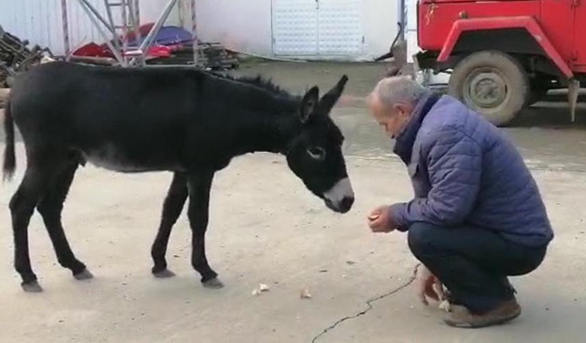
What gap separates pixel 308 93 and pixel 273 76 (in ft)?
38.1

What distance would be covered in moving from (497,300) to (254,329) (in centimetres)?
123

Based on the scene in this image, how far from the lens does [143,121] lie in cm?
566

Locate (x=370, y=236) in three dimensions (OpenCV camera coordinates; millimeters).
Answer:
(525, 440, 6809)

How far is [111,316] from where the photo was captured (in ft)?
17.7

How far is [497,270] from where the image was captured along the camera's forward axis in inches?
196

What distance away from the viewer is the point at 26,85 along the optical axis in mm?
5707

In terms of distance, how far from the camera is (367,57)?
64.6ft

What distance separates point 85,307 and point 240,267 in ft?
3.51

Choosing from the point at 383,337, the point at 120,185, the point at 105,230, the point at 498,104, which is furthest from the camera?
the point at 498,104

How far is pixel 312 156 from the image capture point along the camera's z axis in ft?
18.2

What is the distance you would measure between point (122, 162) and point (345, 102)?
27.7 feet

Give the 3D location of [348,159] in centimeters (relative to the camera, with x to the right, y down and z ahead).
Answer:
(53, -11, 963)

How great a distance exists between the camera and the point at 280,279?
598 centimetres

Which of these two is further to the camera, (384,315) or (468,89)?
(468,89)

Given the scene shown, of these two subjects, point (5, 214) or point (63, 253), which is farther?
point (5, 214)

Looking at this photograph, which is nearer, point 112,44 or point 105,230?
point 105,230

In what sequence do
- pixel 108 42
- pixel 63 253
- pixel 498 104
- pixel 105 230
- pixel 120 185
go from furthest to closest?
pixel 108 42 → pixel 498 104 → pixel 120 185 → pixel 105 230 → pixel 63 253

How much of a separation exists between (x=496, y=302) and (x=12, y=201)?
280 cm

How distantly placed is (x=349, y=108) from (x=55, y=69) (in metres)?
7.85

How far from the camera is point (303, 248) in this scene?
6.58 metres

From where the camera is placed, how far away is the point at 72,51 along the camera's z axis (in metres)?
17.8

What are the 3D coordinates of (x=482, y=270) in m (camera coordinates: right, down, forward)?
(0.93, 0.49, 4.95)
